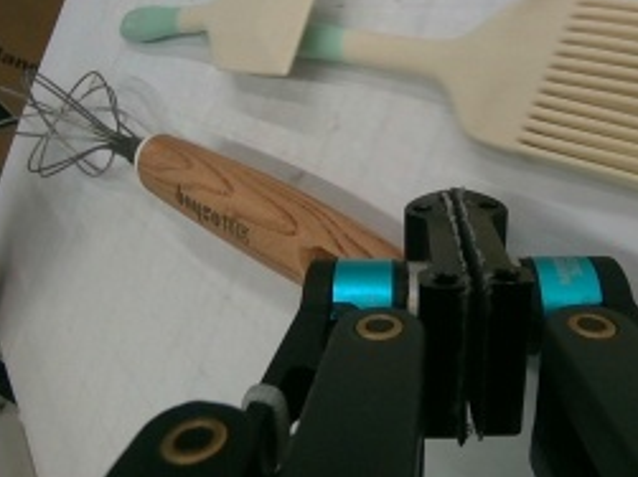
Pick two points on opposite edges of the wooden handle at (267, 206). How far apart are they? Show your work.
Physical span ≈ 2.0 cm
Opposite edges: (245, 249), (281, 182)
Span in pixels = √((281 - 245)² + (249 - 182)²) = 76 px
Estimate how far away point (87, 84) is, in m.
0.339
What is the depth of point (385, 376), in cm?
5.4
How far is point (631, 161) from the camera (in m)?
0.086
